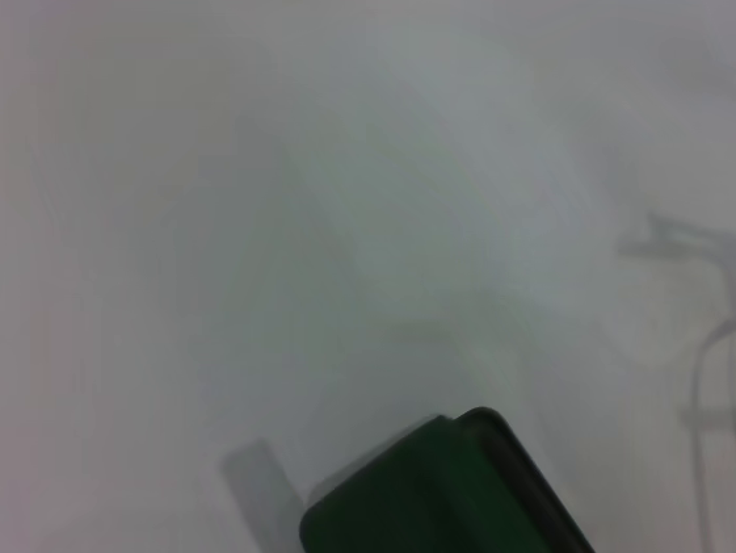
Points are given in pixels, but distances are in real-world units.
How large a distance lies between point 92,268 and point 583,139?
0.22 metres

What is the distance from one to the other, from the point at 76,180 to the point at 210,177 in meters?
0.04

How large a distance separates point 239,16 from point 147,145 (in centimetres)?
7.6

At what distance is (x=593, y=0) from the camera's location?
0.41 meters

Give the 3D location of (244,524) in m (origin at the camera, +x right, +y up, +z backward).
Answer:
(-0.036, -0.072, -0.231)

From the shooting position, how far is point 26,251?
0.807 ft

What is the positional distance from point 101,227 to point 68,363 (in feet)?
0.16

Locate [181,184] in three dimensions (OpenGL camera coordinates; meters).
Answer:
(-0.064, 0.032, -0.276)

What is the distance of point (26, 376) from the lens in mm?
229

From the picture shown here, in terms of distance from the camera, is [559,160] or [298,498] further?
[559,160]

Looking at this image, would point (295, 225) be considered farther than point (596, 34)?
No

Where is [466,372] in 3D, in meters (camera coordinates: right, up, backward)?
(0.035, -0.034, -0.282)

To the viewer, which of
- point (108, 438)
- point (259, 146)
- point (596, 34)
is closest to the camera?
point (108, 438)

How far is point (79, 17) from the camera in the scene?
29.3cm

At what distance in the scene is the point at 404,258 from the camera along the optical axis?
0.30 metres

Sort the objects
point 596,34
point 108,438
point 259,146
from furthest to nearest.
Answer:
point 596,34
point 259,146
point 108,438

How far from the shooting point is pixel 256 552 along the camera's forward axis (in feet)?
0.75

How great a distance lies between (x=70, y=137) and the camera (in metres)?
0.27

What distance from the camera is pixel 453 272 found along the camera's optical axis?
301 millimetres

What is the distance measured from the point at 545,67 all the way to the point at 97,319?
0.771 feet

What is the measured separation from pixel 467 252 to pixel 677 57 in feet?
0.61

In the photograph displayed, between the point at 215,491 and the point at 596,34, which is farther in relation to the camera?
the point at 596,34

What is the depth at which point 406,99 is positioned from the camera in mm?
334
